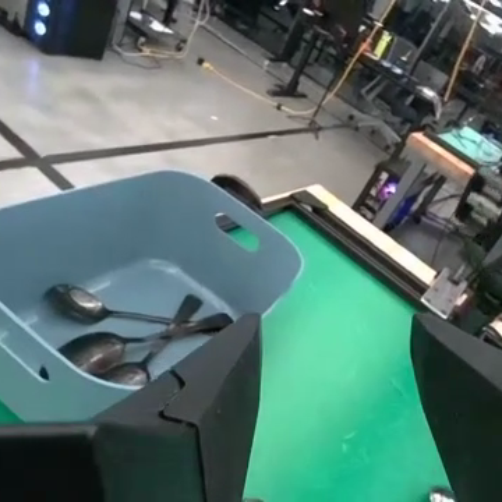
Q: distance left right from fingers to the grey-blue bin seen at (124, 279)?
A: Left by 196 mm.
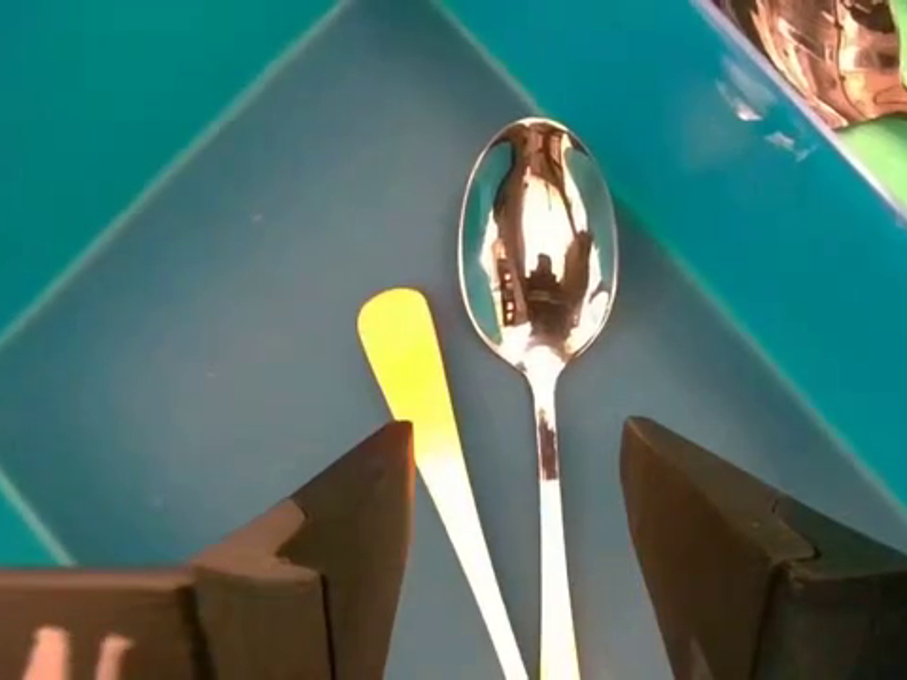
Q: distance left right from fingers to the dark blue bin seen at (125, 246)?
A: Left by 96 mm.
